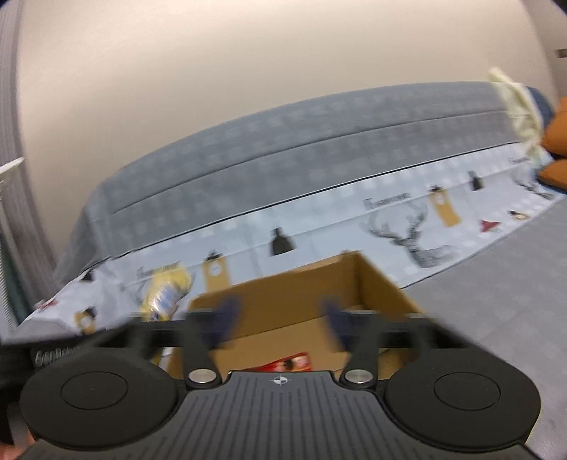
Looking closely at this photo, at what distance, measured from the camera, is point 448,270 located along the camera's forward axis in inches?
18.83

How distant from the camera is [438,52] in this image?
0.70m

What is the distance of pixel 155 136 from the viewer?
2.491 feet

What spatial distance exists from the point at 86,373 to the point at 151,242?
2.190 feet

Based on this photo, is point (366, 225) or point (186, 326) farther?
point (366, 225)

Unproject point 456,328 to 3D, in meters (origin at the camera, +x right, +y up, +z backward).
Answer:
(0.276, -0.144, -0.332)

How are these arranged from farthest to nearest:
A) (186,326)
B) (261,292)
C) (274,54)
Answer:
1. (274,54)
2. (261,292)
3. (186,326)

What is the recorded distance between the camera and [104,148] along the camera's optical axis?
753mm

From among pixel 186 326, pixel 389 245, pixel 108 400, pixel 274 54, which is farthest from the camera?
pixel 274 54

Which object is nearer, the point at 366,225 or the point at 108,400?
the point at 108,400

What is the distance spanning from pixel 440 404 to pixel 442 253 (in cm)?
60.0

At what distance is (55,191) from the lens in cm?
77.6

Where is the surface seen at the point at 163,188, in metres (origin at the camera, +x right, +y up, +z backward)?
(-0.309, 0.128, -0.646)

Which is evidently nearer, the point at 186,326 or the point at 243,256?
the point at 186,326

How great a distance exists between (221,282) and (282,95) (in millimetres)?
587

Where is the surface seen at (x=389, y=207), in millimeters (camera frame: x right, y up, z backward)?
(272, 74, -625)

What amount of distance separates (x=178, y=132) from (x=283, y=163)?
1.275ft

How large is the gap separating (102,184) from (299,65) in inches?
27.91

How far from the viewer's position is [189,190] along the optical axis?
2.117 ft

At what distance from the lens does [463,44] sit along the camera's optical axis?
68.4cm

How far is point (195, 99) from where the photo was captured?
73.6cm

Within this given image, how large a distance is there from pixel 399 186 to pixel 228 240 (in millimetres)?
458

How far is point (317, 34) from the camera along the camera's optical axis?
0.69 m
